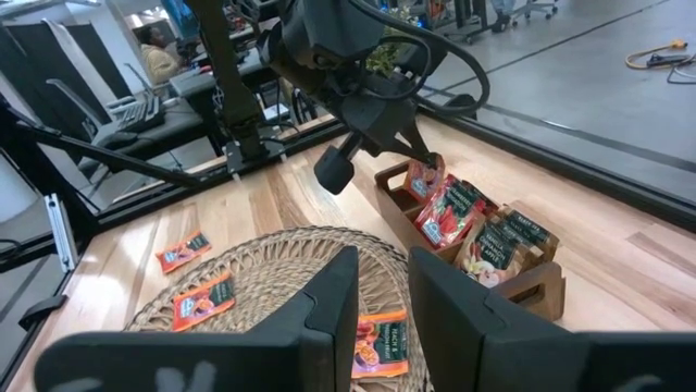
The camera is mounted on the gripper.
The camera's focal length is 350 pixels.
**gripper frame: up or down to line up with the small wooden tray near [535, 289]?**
Down

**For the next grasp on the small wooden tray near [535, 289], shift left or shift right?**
Right

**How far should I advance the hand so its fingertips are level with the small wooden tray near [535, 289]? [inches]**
5 inches

